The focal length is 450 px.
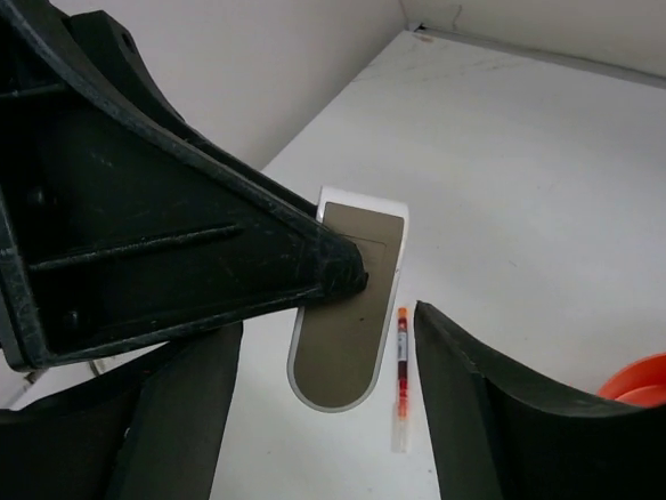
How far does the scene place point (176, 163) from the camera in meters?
0.113

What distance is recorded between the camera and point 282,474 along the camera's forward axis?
0.434m

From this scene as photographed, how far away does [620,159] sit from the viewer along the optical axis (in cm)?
46.6

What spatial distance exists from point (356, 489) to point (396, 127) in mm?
449

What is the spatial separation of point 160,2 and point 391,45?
356 millimetres

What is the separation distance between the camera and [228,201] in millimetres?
116

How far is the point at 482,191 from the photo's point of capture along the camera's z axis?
0.513m

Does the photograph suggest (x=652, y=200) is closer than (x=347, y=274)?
No

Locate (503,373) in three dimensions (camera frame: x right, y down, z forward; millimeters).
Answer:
(33, 24, 86)

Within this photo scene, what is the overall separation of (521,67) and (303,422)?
51.8 centimetres

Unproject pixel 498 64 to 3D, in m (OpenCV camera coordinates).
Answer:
(0.226, -0.252, 0.608)

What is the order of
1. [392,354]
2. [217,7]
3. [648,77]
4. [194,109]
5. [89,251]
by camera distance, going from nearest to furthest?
[89,251] → [392,354] → [648,77] → [217,7] → [194,109]

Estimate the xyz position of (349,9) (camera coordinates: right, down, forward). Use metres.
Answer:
(0.026, -0.375, 0.704)

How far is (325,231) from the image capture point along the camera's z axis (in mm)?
120

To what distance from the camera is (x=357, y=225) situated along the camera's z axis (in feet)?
0.421

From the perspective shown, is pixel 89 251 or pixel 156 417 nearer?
pixel 156 417

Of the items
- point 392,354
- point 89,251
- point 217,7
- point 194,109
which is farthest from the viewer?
point 194,109

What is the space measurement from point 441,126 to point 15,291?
56.2 cm

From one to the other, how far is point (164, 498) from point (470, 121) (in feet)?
1.876

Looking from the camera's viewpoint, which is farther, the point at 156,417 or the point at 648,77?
the point at 648,77

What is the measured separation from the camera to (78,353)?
0.105m

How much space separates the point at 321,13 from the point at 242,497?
648 mm

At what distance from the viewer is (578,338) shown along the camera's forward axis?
39.2cm
